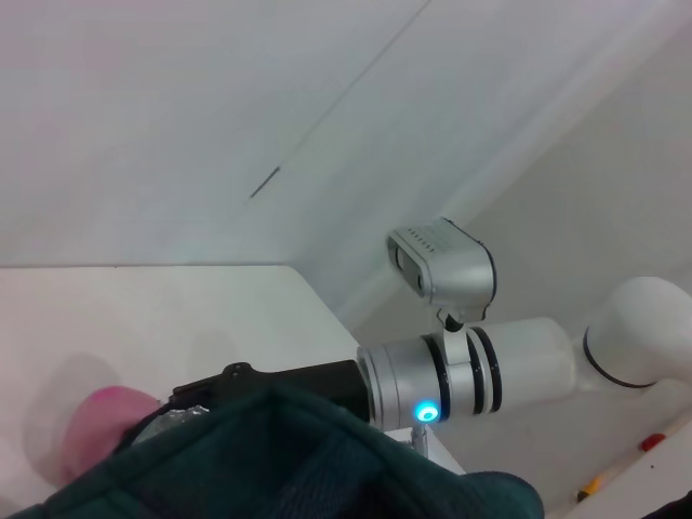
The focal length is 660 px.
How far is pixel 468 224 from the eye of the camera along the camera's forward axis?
1.50 meters

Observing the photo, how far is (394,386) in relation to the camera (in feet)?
1.30

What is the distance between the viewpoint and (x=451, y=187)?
45.45 inches

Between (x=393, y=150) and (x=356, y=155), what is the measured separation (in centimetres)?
8.4

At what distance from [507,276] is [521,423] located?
0.35m

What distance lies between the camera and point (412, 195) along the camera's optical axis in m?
1.04

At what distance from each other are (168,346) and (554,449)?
1.22 metres

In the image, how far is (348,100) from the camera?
0.63m

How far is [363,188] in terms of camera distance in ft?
2.85

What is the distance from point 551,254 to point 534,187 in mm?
154

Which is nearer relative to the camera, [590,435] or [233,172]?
[233,172]

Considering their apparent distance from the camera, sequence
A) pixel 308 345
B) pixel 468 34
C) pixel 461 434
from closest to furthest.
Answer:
1. pixel 468 34
2. pixel 308 345
3. pixel 461 434

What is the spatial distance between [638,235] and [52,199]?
4.202 ft

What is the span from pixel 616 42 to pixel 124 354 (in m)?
0.96

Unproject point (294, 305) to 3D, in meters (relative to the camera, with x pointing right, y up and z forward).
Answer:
(-0.058, -0.056, 0.852)

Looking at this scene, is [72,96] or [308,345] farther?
[308,345]

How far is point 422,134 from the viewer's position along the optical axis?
84.7 centimetres

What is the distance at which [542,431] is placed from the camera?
5.060ft

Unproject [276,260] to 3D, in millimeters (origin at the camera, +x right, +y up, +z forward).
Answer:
(-84, 3, 874)

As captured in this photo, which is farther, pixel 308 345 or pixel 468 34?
pixel 308 345

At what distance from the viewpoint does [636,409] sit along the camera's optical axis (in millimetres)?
1515

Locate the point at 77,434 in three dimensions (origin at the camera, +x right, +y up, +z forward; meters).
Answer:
(-0.152, -0.100, 0.385)

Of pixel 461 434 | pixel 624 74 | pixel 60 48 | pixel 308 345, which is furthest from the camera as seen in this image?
pixel 461 434
